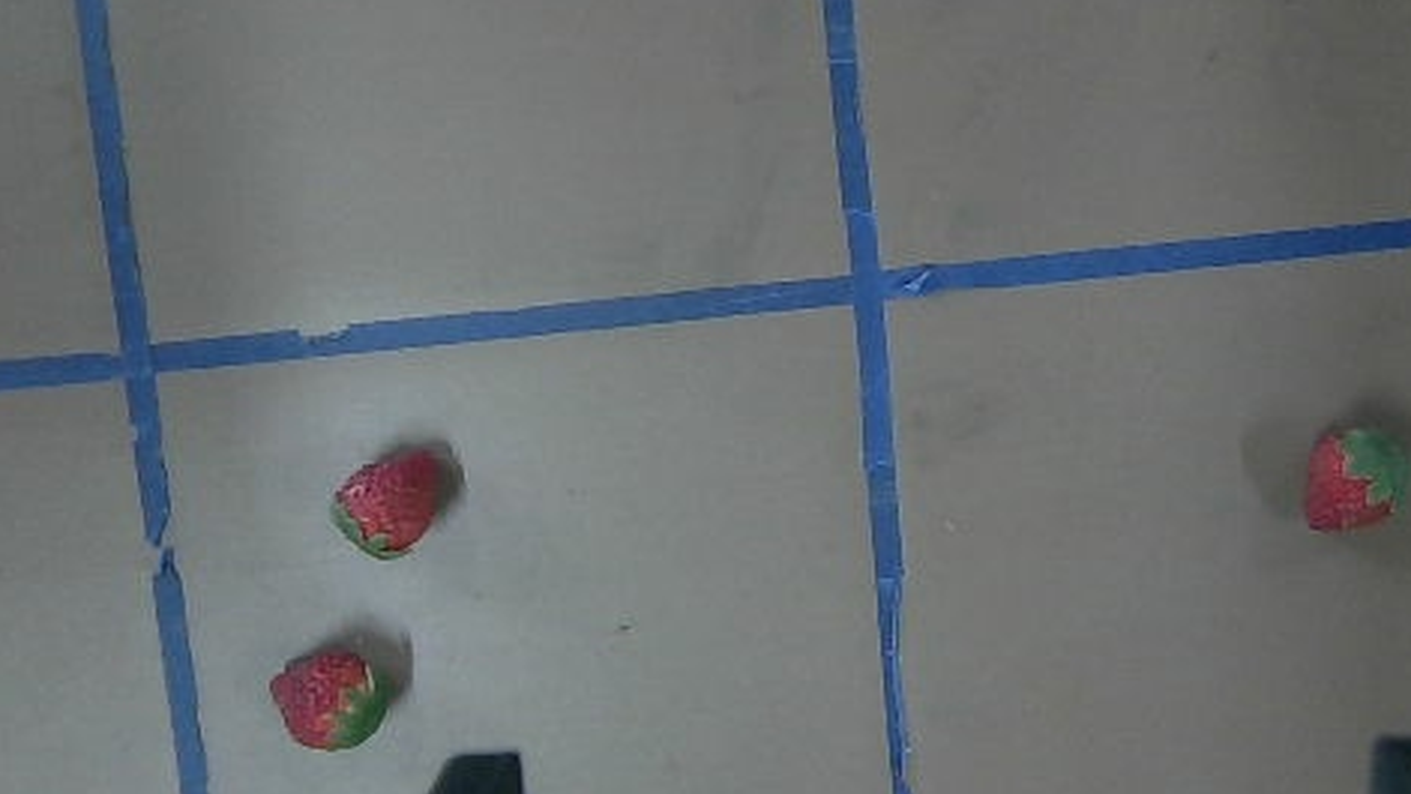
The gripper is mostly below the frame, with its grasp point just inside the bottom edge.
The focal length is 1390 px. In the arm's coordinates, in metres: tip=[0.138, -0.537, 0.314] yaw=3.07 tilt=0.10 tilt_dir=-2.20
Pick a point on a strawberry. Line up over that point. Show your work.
Strawberry: at (1358, 468)
Where the gripper would land: (834, 424)
Offset right in the picture ≈ 0.170 m
Offset up in the picture ≈ -0.016 m
Picture right, in the arm's axes = (cos(yaw), sin(yaw)) = (cos(3.07), sin(3.07)) = (-0.997, 0.072)
Picture up, in the arm's axes = (-sin(yaw), cos(yaw)) = (-0.072, -0.997)
Move = offset right · picture right + offset up · picture up = 0.170 · (-0.997, 0.072) + (-0.016) · (-0.072, -0.997) = (-0.168, 0.028) m
Target = tip + move = (0.138, -0.537) + (-0.168, 0.028) = (-0.030, -0.509) m
Distance to move = √((-0.168)² + 0.028²) = 0.170 m
Lined up already (within 0.02 m)? 0.170 ≥ 0.02, so no
